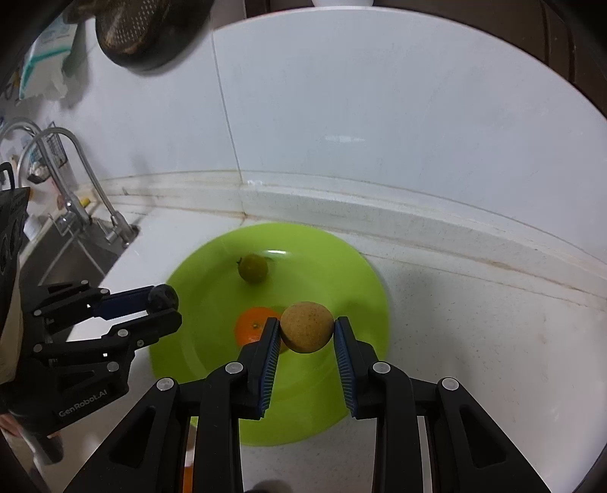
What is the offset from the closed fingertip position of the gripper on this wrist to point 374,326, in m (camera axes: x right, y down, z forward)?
(0.052, 0.016, 0.044)

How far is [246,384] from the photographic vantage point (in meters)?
0.07

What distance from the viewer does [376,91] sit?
15.6cm

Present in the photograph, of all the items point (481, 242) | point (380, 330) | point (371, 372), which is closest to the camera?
point (371, 372)

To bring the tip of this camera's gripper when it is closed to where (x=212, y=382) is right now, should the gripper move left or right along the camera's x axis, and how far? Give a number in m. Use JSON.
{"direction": "left", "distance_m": 0.032}

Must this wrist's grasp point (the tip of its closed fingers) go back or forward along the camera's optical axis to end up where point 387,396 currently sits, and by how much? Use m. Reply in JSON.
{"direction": "back", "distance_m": 0.071}

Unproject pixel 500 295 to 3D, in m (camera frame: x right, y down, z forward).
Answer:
(0.218, 0.039, 0.195)

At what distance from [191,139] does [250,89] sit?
0.376 feet

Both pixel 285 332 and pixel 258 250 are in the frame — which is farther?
pixel 258 250

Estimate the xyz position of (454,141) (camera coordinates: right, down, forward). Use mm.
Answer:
(134, -108, 162)

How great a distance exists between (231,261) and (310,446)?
7.48 inches

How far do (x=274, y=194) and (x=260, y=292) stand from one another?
0.387 feet

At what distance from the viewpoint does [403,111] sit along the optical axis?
0.530 feet

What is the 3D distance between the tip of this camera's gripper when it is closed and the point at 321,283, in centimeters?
8.9

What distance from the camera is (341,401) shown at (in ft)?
0.46

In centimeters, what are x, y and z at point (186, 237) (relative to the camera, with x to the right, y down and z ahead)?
(-16.3, -3.0, 28.8)

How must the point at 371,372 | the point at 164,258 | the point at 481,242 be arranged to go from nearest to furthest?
1. the point at 371,372
2. the point at 481,242
3. the point at 164,258

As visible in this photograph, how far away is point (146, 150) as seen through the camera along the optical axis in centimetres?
28.0

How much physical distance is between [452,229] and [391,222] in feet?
0.23

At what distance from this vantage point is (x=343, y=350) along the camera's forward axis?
0.285ft

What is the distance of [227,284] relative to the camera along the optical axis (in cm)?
22.5

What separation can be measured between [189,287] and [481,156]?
315 millimetres

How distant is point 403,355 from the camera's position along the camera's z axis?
0.563ft

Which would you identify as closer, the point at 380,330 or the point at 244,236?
the point at 380,330

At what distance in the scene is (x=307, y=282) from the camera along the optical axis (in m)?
0.22

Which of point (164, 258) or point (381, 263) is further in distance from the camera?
point (164, 258)

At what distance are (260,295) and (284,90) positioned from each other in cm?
19.9
